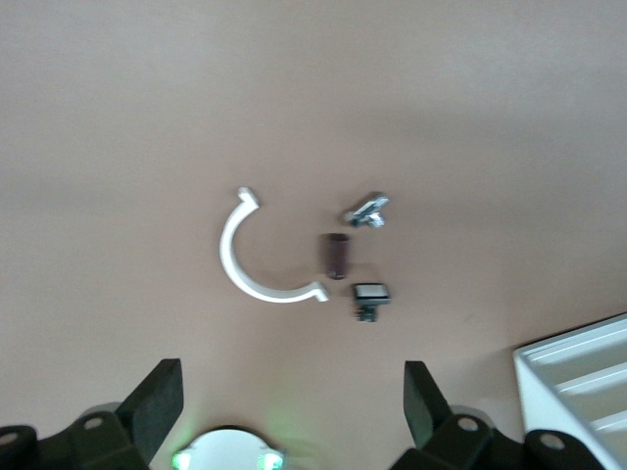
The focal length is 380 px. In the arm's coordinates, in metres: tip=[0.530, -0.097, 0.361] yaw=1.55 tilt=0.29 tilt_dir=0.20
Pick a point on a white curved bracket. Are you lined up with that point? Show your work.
White curved bracket: pixel (249, 205)
Going straight down, the gripper lands at: (289, 185)
Offset right in the picture ~ -0.054 m
Offset up in the picture ~ -0.020 m
Picture right, in the arm's axes = (cos(yaw), sin(yaw)) = (cos(1.55), sin(1.55)) = (0.021, 1.000)
Picture up, in the arm's axes = (-sin(yaw), cos(yaw)) = (-1.000, 0.021)
Move = offset right * picture right + offset up * picture up = -0.054 * (0.021, 1.000) + (-0.020) * (-1.000, 0.021) = (0.019, -0.054) m
Target = tip + move = (0.530, -0.097) + (0.019, -0.054) = (0.549, -0.151) m
Distance to move = sqrt(0.019**2 + (-0.054)**2) = 0.057 m
Lined up (within 0.02 m)? 0.057 >= 0.02, so no
